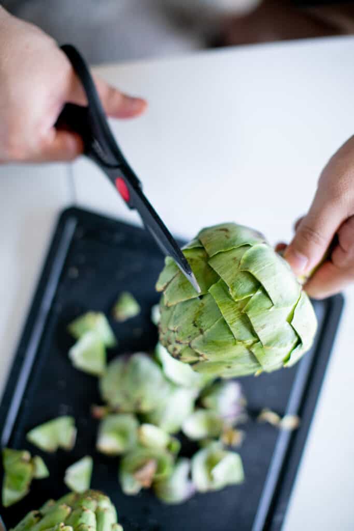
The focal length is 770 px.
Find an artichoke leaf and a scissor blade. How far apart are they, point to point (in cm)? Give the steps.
Artichoke leaf: pixel (227, 237), depth ≈ 45.9 cm
Scissor blade: pixel (161, 235), depth ≈ 46.8 cm
Difference in the image plane ≈ 4.0 cm
Depth difference = 46.8 − 45.9 = 0.9 cm
Straight-line distance = √(difference in the image plane² + depth difference²) = √(4.0² + 0.9²) = 4.1 cm
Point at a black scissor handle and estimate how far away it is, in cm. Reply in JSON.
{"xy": [91, 118], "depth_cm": 54.7}
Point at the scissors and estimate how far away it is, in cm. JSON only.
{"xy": [115, 161], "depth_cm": 52.6}
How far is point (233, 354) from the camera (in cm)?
45.7
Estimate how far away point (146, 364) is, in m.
0.595
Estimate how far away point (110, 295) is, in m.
0.634
